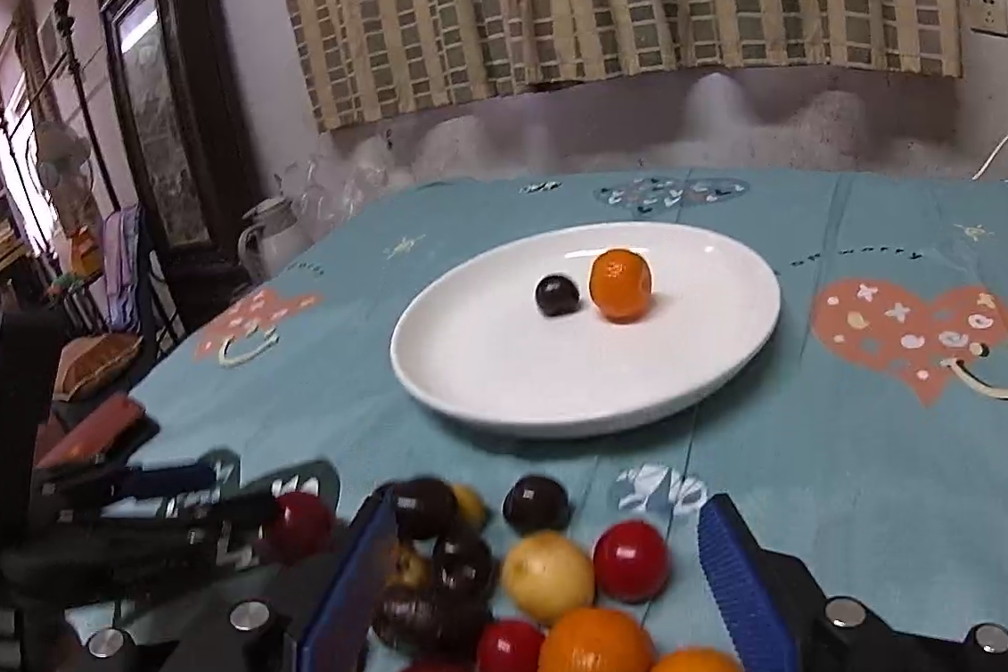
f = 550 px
Quick one: is the orange at (621, 285) under 1.7 cm wide? Return a boolean. -> false
distance camera the orange at (621, 285)
Answer in cm. Digits only. -> 34.9
Which one is closer to the lens, the white jug at (265, 238) or the dark plum at (556, 296), in this image? -> dark plum
From the camera's point of view, which is nearer: the red apple at (302, 523) or the brown phone case at (104, 434)? -> red apple
